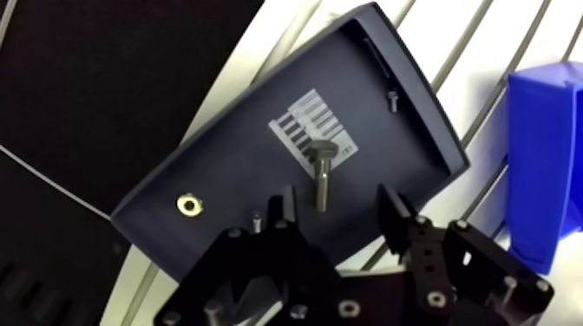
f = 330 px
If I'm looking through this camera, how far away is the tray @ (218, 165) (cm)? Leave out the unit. 21.4
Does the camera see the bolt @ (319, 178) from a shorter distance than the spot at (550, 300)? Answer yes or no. No.
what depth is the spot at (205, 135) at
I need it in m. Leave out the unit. 0.205
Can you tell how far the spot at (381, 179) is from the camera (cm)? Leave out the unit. 22.3
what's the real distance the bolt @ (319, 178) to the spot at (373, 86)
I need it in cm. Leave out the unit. 6.7
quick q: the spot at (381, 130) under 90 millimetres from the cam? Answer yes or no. No.
